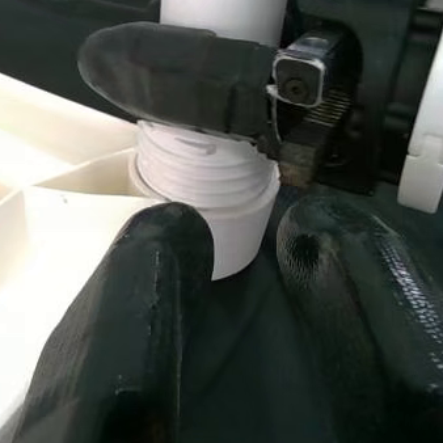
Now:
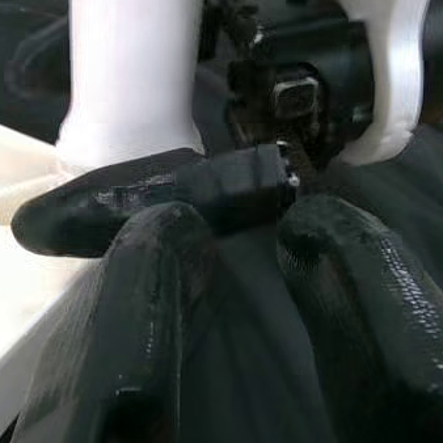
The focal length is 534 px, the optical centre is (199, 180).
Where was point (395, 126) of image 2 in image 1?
moved
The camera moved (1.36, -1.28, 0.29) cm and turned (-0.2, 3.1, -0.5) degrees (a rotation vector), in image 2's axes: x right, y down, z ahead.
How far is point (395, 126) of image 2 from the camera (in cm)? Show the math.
In image 1: it moved, so can't triangulate
Estimated depth ≈ 14.6 cm
